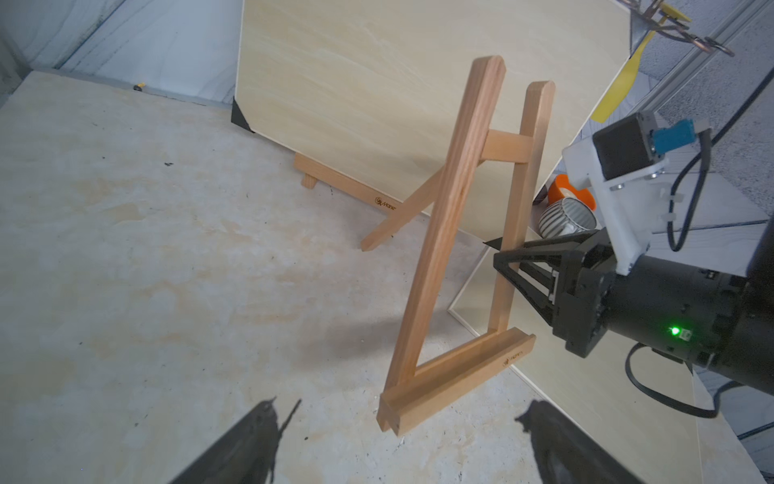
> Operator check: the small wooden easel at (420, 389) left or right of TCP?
right
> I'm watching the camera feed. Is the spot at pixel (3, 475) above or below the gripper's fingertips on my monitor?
below
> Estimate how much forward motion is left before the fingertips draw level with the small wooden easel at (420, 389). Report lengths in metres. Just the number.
0.086
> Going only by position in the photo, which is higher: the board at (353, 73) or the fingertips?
the board at (353, 73)
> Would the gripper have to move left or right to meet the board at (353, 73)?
left
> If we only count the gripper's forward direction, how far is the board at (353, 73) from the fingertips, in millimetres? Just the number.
334
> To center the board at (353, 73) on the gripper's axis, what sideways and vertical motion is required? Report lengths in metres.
0.053 to the left, then 0.126 up
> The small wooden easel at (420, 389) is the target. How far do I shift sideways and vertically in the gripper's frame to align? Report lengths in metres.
0.019 to the right, then 0.098 down
